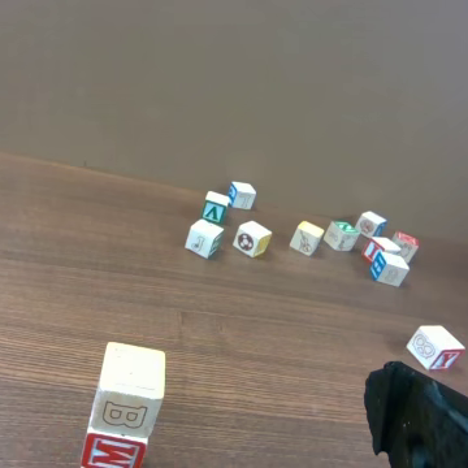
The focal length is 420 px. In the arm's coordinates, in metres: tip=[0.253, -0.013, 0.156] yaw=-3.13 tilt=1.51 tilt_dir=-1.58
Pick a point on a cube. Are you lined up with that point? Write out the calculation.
Cube: at (436, 346)
Spot straight below the gripper: below the picture
Offset right in the picture ≈ 0.290 m
Offset up in the picture ≈ 0.224 m
Picture right, in the arm's axes = (cos(yaw), sin(yaw)) = (cos(-3.13), sin(-3.13)) = (-1.000, -0.012)
Picture up, in the arm's axes = (-sin(yaw), cos(yaw)) = (0.012, -1.000)
Move = offset right × picture right + offset up × picture up = 0.290 × (-1.000, -0.012) + 0.224 × (0.012, -1.000) = (-0.287, -0.227) m
Target = tip + move = (0.253, -0.013) + (-0.287, -0.227) = (-0.034, -0.240) m
Length of the move = √((-0.287)² + (-0.227)²) = 0.366 m
Lined up (within 0.02 m)? 0.366 ≥ 0.02, so no
